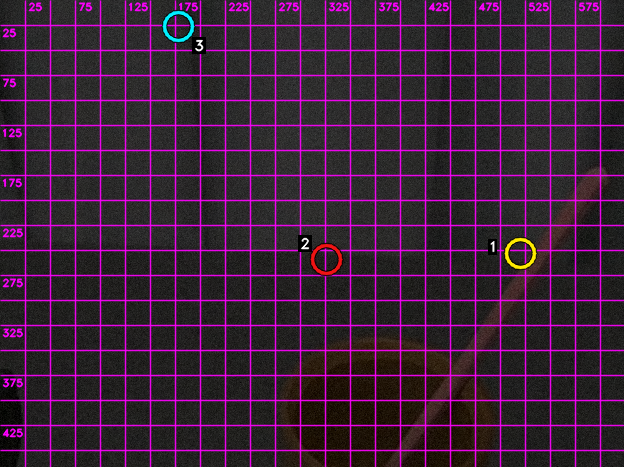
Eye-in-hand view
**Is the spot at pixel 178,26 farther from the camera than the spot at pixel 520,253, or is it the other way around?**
the spot at pixel 520,253

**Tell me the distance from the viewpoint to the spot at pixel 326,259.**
~0.629 m

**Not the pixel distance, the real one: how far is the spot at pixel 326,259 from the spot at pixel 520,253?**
~0.156 m

